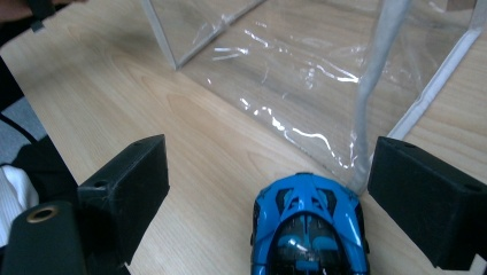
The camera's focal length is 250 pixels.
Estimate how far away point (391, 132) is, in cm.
19.5
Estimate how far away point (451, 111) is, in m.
0.194
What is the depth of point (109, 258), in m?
0.063
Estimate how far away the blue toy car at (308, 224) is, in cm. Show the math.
Real span ~ 6.4 cm
Edges: (253, 224), (363, 224)
Apparent span = 363 - 253 = 110 px
Depth = focal length * real span / apparent span = 250 * 6.4 / 110 = 14.5 cm
